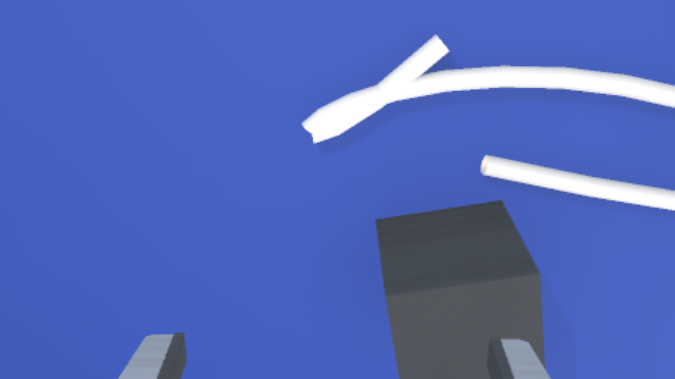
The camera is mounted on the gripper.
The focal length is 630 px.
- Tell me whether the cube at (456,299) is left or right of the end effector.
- Right.
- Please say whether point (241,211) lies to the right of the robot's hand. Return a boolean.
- False
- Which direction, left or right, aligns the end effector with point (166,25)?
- Left.
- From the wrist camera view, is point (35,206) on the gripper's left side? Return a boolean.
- True
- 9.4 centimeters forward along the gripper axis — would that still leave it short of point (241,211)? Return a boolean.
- False
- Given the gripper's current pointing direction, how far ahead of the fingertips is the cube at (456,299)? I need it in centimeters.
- 3.2 centimeters.
